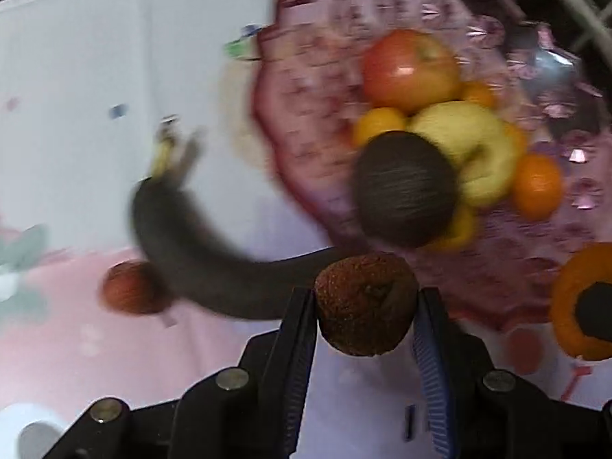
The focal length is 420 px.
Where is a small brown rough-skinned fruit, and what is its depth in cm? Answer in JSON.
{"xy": [365, 303], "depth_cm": 11.0}
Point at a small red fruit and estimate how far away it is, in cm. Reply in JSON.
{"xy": [132, 287], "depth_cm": 18.5}
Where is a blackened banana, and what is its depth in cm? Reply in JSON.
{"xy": [197, 238], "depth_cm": 21.2}
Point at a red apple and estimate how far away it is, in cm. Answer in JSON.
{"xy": [411, 70], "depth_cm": 26.0}
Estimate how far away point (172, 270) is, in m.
0.198
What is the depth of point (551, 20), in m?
0.452
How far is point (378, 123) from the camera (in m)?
0.258
